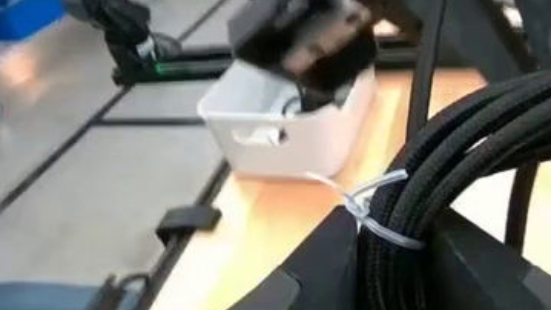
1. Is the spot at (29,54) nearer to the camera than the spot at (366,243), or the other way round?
The spot at (366,243).
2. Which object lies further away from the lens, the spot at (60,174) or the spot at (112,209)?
The spot at (60,174).
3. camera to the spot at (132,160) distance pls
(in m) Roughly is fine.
2.2 m.
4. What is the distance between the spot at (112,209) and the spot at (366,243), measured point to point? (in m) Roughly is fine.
1.9 m.
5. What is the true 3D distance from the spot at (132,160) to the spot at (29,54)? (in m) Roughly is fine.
1.9 m.
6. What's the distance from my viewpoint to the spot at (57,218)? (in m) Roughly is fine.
2.0 m.
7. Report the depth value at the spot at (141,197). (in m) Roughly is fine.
1.9 m.
